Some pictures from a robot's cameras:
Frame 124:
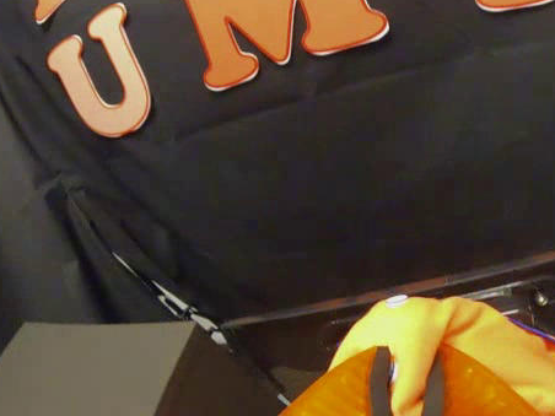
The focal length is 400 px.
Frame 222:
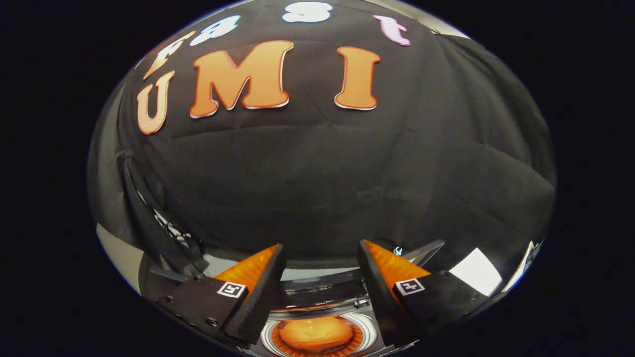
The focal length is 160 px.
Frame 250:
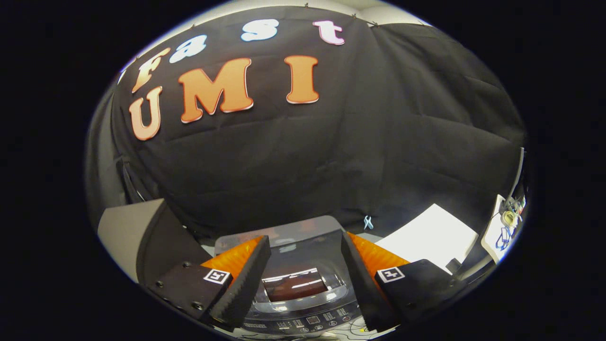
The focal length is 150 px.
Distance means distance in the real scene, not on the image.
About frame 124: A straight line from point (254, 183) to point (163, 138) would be 25.4 centimeters long.
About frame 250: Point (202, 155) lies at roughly 68.5 centimeters from the camera.
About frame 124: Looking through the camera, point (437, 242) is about 85.4 centimeters away.
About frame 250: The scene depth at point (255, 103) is 64.3 centimeters.
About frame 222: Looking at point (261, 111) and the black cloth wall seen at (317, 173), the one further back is the black cloth wall seen at (317, 173).
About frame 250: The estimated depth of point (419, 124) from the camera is 69.6 centimeters.
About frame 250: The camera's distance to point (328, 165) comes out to 92.8 centimeters.
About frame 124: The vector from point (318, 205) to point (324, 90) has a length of 29.6 centimeters.
